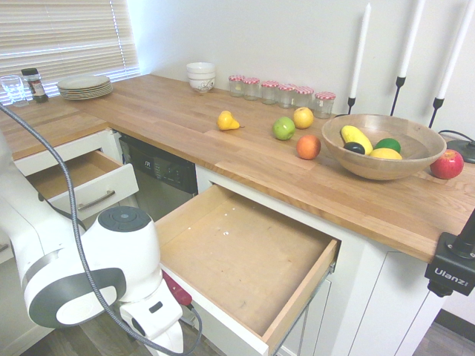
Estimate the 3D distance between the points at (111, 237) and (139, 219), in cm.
4.4
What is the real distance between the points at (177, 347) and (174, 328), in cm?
3.4
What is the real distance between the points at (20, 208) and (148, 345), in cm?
29.3
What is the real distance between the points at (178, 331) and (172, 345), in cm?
2.3
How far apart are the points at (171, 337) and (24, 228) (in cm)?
26.7
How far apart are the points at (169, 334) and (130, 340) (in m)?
0.20
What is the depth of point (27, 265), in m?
0.38
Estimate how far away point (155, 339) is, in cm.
43.8
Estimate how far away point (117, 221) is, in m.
0.39
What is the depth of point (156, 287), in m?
0.46
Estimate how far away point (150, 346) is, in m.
0.47
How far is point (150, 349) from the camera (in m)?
0.48
